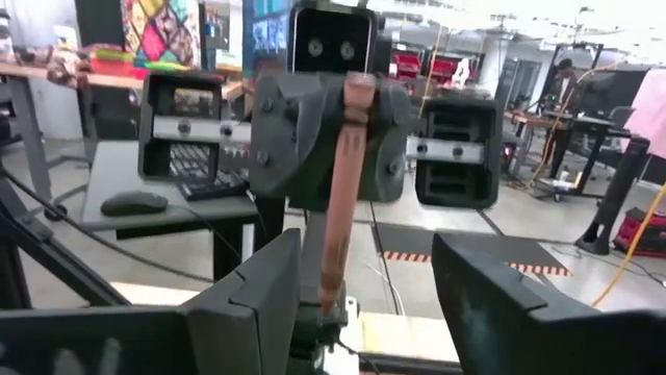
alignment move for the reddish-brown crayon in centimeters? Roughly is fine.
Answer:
Left: 1 centimetre / up: 1 centimetre.
